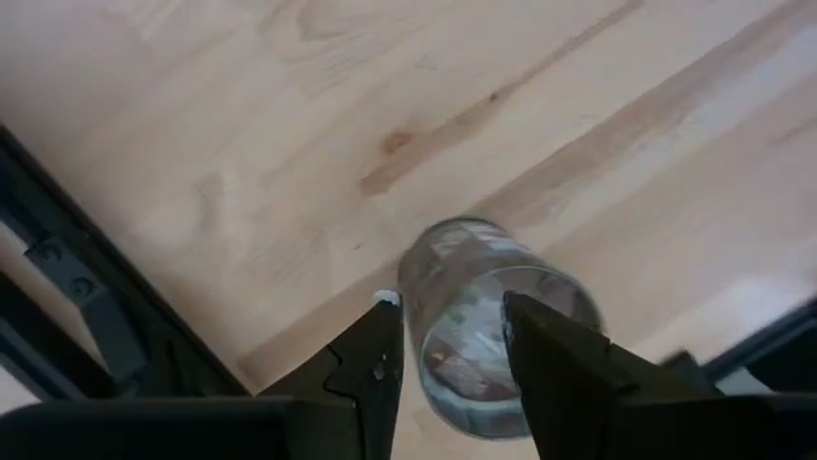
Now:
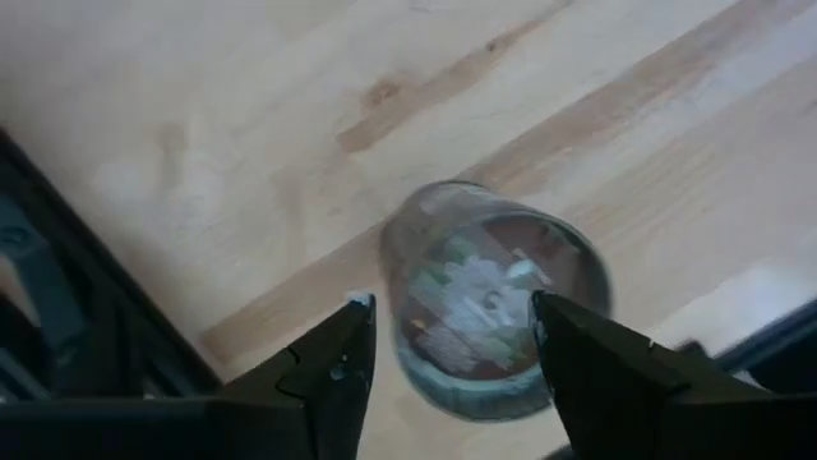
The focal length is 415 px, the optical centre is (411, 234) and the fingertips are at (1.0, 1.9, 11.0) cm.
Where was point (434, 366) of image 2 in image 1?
[451, 390]
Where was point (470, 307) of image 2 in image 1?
[482, 340]
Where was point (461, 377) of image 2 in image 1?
[474, 399]
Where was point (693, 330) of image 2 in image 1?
[683, 340]
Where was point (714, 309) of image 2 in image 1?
[702, 320]
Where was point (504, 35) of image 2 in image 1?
[505, 86]
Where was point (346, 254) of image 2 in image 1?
[369, 284]
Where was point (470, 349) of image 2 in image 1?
[481, 375]
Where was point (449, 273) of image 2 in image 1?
[464, 313]
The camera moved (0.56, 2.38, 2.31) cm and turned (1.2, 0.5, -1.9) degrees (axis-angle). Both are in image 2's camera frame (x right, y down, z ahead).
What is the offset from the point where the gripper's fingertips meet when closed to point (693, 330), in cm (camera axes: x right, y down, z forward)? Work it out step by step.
In image 1: (683, 340)
Lens distortion: small
Without the rotation = (683, 340) rotated by (-1.2, -0.5, 1.9) degrees = (676, 358)
Disparity in y = 358 - 330 = 28 px
Pixels from centre = 358 - 234 = 124 px
Depth = (focal length * move down - pixels from centre * move ahead) / disparity = (415 * 2.38 - 124 * 2.31) / 28 = (987.7 - 286.44) / 28 = 701.26 / 28 = 25.0 cm
Right of the camera ~ 17.2 cm
Down from the camera ~ 5.9 cm
From the fingertips = (right, down, depth) - fingertips = (17.2, 5.9, 25.0) - (1.0, 1.9, 11.0) = (16.2, 4.0, 14.0) cm
Would the fingertips close on that exact spot? no
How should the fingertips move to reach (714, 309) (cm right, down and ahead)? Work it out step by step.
In image 1: (702, 320)
Lens distortion: small
Without the rotation = (702, 320) rotated by (-1.2, -0.5, 1.9) degrees = (695, 338)
Disparity in y = 338 - 309 = 29 px
Pixels from centre = 338 - 234 = 104 px
Depth = (focal length * move down - pixels from centre * move ahead) / disparity = (415 * 2.38 - 104 * 2.31) / 29 = (987.7 - 240.24) / 29 = 747.46 / 29 = 25.8 cm
Right of the camera ~ 19.1 cm
Down from the camera ~ 4.8 cm
From the fingertips = (right, down, depth) - fingertips = (19.1, 4.8, 25.8) - (1.0, 1.9, 11.0) = (18.1, 2.9, 14.8) cm
Would the fingertips close on that exact spot? no
